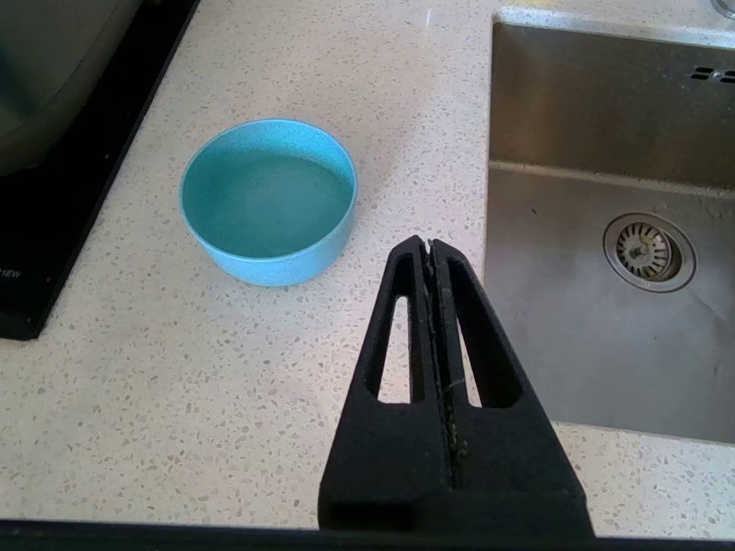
Q1. Which is at a greater distance from the camera, the spot at pixel 485,99 or the teal-blue bowl at 269,200? Tell me briefly.
A1. The spot at pixel 485,99 is deeper.

Q2. Camera-to-spot at pixel 573,193 range? Tell me briefly.
A2. It's 60.7 centimetres away.

Q3. Less than 50 centimetres from the camera: is that where the spot at pixel 134,392 is? Write 1 for yes and 0 for no.
A3. 1

Q4. how far away is the spot at pixel 279,109 from the camera in this shot
Tell me briefly.
A4. Somewhere near 43.4 centimetres.

Q5. closer one? the spot at pixel 129,480 / the spot at pixel 429,43
Tell me briefly.
A5. The spot at pixel 129,480 is in front.

Q6. Length of the straight line joining the teal-blue bowl at 269,200 and the spot at pixel 485,99? Tell me briefly.
A6. Just about 21.6 centimetres.

Q7. distance between the spot at pixel 279,109 and the spot at pixel 134,392? Tell me briefly.
A7. I get 25.8 centimetres.

Q8. is the spot at pixel 155,233 closer than 24 centimetres to the camera
Write 1 for yes and 0 for no.
A8. 0

